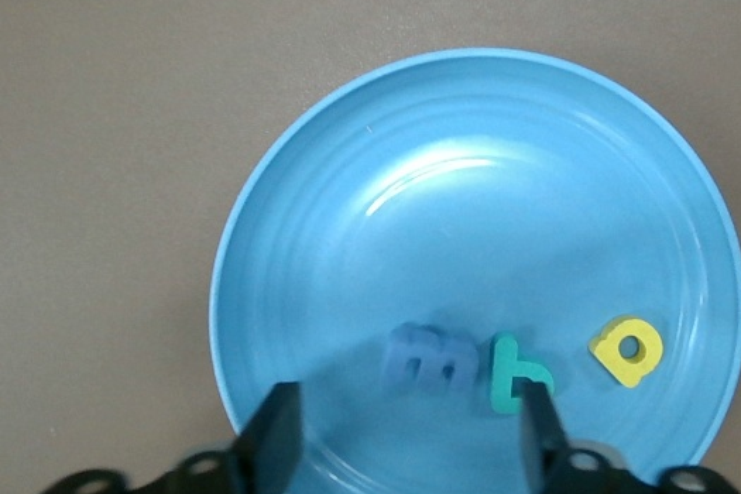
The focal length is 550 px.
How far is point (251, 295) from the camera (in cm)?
20.5
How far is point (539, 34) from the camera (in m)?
0.222
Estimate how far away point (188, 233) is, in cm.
21.9
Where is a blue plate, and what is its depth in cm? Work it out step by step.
Pixel: (473, 194)
Edge pixels: (217, 375), (723, 202)
Span in the image = √((723 - 217)² + (375 - 202)²) = 535 px
True span ≈ 19.4 cm
Depth = focal length × true span / span in the image = 550 × 19.4 / 535 = 19.9 cm
